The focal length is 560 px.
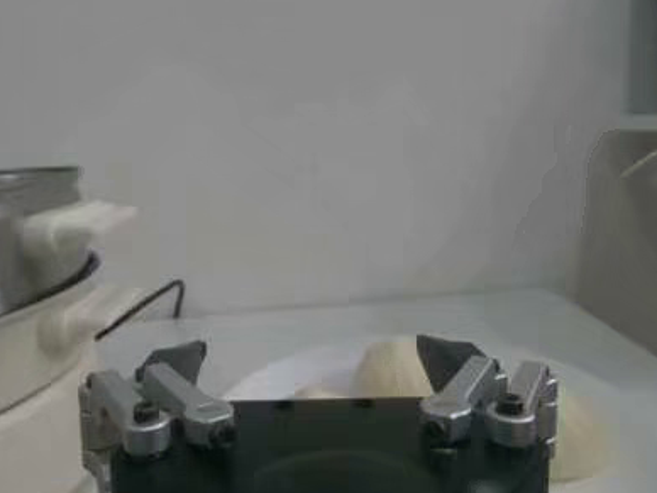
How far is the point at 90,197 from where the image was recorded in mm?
682

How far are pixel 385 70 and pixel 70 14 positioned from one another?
1.265 feet

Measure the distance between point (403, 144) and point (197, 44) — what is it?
0.287 meters

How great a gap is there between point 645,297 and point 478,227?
24.7cm

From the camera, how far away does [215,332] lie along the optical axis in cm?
67.5

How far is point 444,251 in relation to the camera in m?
0.765

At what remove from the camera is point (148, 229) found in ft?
2.295

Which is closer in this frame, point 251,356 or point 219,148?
point 251,356

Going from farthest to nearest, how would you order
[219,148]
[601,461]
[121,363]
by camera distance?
[219,148] > [121,363] > [601,461]

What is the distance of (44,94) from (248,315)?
37.2 cm

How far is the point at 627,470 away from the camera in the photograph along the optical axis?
0.377 m

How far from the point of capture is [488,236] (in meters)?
0.771

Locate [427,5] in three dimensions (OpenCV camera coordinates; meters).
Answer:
(0.123, -0.300, 0.693)

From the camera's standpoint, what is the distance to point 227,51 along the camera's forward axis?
0.668 meters

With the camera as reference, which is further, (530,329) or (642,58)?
(642,58)

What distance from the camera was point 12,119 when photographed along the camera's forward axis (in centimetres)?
64.7

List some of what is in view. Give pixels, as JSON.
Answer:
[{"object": "baozi", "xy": [390, 366]}, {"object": "black cable", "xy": [151, 299]}]

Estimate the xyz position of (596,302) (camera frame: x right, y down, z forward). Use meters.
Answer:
(0.377, 0.078, 0.809)
